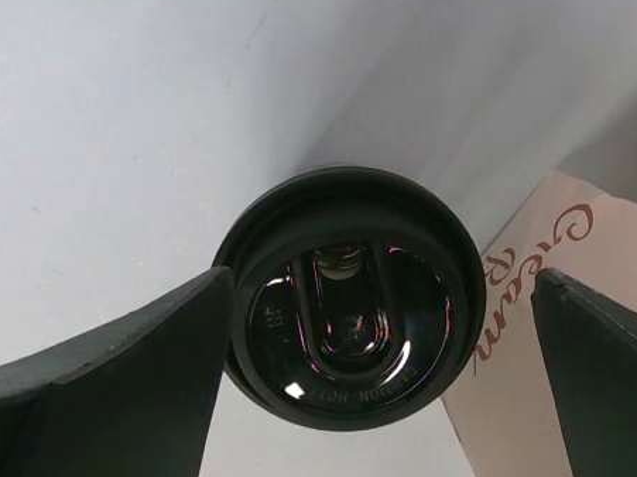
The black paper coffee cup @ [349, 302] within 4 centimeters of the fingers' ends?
Yep.
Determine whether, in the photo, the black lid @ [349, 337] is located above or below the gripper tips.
Below.
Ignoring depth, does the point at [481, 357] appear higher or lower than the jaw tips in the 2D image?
Lower.
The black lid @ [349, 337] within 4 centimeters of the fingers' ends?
Yep.
